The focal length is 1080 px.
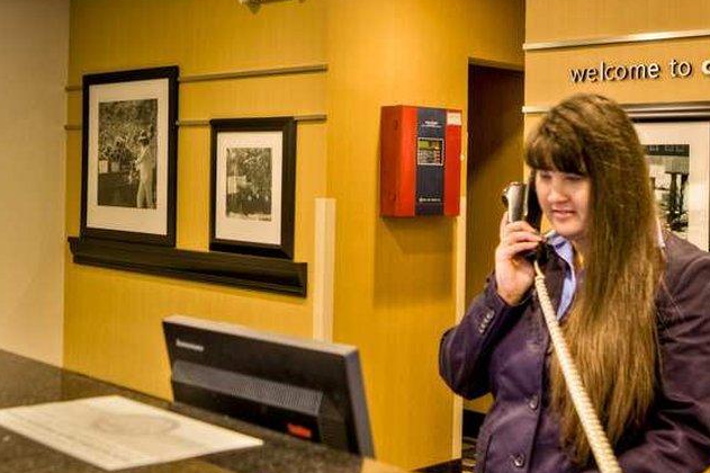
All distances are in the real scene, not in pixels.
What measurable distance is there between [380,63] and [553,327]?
404cm

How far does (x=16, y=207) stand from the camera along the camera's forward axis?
747 centimetres

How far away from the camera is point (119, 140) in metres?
7.13

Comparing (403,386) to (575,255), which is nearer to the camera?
(575,255)

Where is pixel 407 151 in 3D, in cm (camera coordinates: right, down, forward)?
(28, -47, 591)

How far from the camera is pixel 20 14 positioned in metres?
7.37

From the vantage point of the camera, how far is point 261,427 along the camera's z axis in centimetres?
172

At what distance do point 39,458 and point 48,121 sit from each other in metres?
6.56

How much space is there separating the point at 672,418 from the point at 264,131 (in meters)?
4.19

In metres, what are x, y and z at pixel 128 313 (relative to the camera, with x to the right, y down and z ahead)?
(-1.49, 0.51, 7.06)

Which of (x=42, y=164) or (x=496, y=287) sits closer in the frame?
(x=496, y=287)

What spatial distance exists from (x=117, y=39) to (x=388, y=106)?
220 centimetres

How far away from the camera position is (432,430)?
6.35 metres

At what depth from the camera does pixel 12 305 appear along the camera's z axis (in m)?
7.46

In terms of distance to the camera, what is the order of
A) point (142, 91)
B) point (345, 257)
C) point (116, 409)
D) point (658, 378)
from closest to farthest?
point (116, 409) < point (658, 378) < point (345, 257) < point (142, 91)

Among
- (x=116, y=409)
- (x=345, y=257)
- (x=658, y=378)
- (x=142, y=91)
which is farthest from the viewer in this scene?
(x=142, y=91)

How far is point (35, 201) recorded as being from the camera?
24.8ft

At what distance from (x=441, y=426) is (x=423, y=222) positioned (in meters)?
1.19

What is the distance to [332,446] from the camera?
163cm

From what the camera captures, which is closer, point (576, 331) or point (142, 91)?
point (576, 331)

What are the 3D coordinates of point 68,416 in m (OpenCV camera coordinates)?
(-0.45, 0.28, 1.67)

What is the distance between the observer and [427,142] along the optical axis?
238 inches

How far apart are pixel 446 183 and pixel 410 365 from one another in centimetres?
105
